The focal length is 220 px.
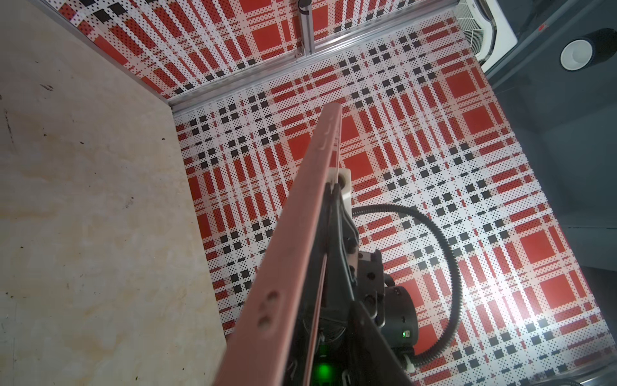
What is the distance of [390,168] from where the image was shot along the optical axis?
2.081ft

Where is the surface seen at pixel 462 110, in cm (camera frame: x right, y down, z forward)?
(44.2, -22.3, 64.3)

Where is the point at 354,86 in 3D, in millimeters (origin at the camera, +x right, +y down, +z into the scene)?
(129, -303, 673)

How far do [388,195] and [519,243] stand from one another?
1.196 feet

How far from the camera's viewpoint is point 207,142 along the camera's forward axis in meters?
0.687

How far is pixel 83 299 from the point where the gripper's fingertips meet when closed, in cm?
35.8

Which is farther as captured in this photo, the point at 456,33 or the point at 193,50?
the point at 456,33

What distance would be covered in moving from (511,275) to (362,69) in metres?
0.686

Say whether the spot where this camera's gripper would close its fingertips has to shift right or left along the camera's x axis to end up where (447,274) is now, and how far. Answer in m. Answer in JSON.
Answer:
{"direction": "right", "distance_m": 0.364}

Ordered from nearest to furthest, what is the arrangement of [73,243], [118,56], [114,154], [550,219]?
[73,243], [114,154], [118,56], [550,219]

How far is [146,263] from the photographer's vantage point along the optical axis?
387mm

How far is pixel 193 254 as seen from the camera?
0.523m

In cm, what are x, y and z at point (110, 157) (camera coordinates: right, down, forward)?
(-36.2, -5.5, 38.6)

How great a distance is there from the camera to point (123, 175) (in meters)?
0.400

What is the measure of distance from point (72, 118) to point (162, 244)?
241 millimetres

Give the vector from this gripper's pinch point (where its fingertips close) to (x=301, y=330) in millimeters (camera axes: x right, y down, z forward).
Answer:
(-3, -8, -22)

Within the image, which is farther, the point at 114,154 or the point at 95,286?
the point at 114,154

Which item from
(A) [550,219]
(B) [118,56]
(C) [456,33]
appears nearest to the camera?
(B) [118,56]

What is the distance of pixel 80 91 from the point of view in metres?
0.372

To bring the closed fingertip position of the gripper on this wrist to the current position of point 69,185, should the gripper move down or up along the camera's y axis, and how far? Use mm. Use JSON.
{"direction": "up", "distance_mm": 59}

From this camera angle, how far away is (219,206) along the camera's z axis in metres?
0.657

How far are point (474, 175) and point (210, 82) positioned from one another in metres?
0.824

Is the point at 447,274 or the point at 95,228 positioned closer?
the point at 95,228

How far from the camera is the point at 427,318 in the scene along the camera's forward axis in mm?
578

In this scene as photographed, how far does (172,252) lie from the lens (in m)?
0.458

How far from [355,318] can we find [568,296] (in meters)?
0.847

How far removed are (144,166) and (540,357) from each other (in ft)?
3.429
